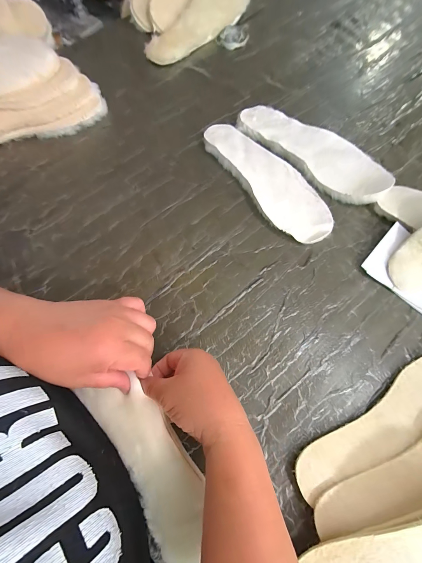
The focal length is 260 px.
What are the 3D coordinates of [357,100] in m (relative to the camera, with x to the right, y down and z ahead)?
(0.271, -0.332, 0.500)

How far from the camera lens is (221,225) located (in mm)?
406

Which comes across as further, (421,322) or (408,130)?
(408,130)

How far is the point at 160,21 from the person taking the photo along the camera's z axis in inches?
22.02

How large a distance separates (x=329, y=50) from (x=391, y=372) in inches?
24.65

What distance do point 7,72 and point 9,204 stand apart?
0.696ft

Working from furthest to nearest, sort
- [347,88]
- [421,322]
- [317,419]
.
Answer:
[347,88]
[421,322]
[317,419]

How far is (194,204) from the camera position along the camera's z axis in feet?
1.377

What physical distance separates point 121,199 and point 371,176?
39.0 cm

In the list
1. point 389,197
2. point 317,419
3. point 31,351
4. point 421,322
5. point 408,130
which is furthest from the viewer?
point 408,130

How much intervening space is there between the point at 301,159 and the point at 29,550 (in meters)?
0.506

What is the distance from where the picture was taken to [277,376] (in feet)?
1.020

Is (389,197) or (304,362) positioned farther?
(389,197)

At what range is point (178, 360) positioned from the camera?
0.853 feet

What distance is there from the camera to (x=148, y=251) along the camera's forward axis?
38.6 centimetres

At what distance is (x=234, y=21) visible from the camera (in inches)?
23.08

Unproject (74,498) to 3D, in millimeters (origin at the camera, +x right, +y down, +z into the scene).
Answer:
(-89, 142, 159)

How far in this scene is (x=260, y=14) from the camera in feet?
1.979

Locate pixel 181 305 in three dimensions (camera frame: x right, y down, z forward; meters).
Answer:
(-0.040, 0.035, 0.351)

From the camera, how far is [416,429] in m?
0.266

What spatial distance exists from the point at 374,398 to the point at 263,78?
591 mm

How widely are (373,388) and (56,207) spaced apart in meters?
0.518

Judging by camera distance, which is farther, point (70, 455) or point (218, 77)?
point (218, 77)
